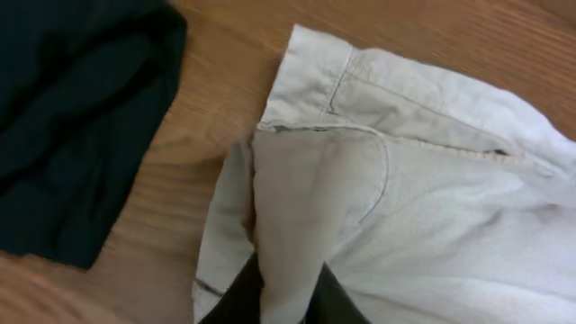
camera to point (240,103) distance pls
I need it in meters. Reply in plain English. In this image, the depth of point (240,103) is roughly 0.220 m.
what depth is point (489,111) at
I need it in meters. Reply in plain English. The depth at point (489,111) is 0.243 m.
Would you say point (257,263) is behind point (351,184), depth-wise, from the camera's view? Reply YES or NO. NO
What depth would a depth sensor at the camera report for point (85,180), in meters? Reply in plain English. In this image, the depth of point (85,180) is roughly 0.183 m.
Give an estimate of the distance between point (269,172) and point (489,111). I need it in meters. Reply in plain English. A straight line from point (269,172) to point (489,111) would be 0.192 m long.
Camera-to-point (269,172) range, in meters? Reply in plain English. From the lens, point (269,172) is about 0.211 m away.
